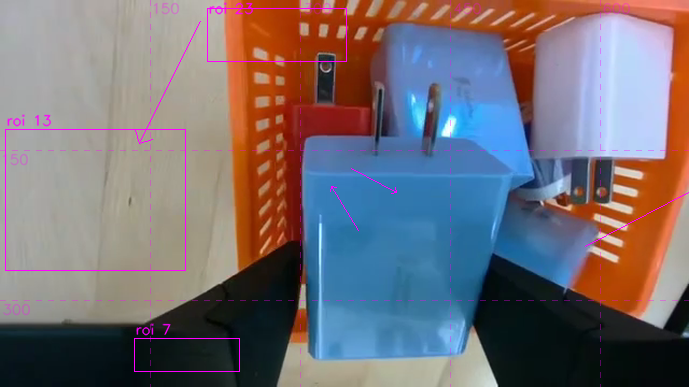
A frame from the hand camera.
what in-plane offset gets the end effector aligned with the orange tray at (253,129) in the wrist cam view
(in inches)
Left 1.5 inches and up 1.6 inches
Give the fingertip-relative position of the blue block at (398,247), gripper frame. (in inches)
Right 0.1 inches, up 0.7 inches and back 1.0 inches
